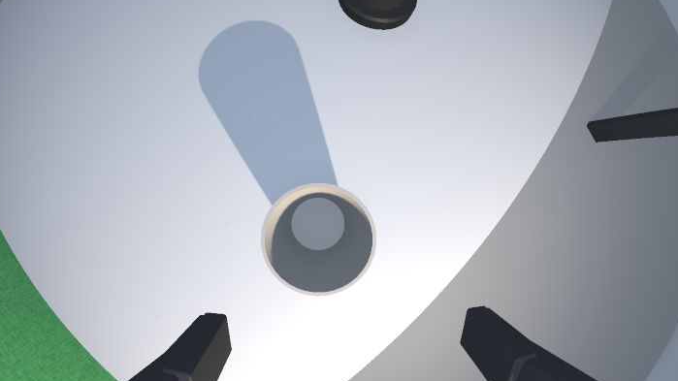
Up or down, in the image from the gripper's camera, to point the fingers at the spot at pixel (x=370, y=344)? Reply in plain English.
Direction: down.
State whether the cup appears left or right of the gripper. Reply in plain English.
That's left.
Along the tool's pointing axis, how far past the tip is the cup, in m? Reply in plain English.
Still 0.200 meters.
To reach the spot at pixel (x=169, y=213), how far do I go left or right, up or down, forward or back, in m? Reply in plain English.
It needs 0.181 meters to the left, 0.010 meters up and 0.202 meters forward.
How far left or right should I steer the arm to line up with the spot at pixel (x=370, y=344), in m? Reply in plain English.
Something like 0.047 meters to the right.
